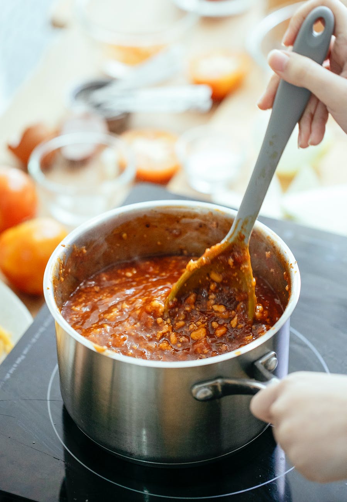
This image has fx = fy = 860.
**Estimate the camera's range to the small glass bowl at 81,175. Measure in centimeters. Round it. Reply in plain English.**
Measured from the camera, the small glass bowl at 81,175 is 94cm away.

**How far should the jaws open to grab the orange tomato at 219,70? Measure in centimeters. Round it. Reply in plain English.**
The orange tomato at 219,70 is approximately 7cm in width.

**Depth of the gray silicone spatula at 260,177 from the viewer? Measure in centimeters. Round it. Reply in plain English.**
From where the picture was taken, the gray silicone spatula at 260,177 is about 57cm away.

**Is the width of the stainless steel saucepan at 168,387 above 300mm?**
No

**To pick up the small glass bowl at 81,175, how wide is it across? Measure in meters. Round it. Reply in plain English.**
The small glass bowl at 81,175 measures 0.11m across.

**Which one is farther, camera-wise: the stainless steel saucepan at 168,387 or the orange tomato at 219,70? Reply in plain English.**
Measured from the camera, the farther of the stainless steel saucepan at 168,387 and the orange tomato at 219,70 is the orange tomato.

